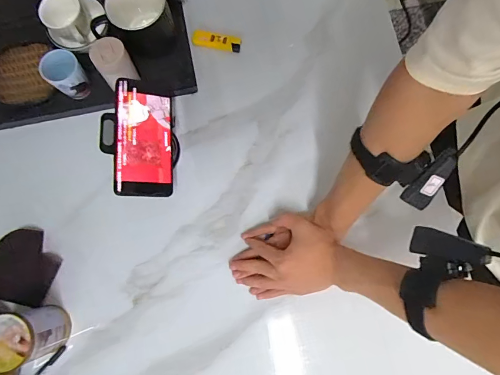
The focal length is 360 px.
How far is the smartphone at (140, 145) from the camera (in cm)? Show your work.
Edge pixels: (134, 82), (131, 196)
True size parallel to the image plane: about 15.7 cm
Size in pixels = sqrt((134 - 131)^2 + (196 - 82)^2) = 114 px
Depth = focal length * true size / size in pixels = 360 * 15.7 / 114 = 49.6 cm
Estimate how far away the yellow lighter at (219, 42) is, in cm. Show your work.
Edge pixels: (192, 36), (240, 45)
True size parallel to the image plane: about 8.5 cm
Size in pixels = sqrt((240 - 192)^2 + (45 - 36)^2) = 49 px
Depth = focal length * true size / size in pixels = 360 * 8.5 / 49 = 62.4 cm
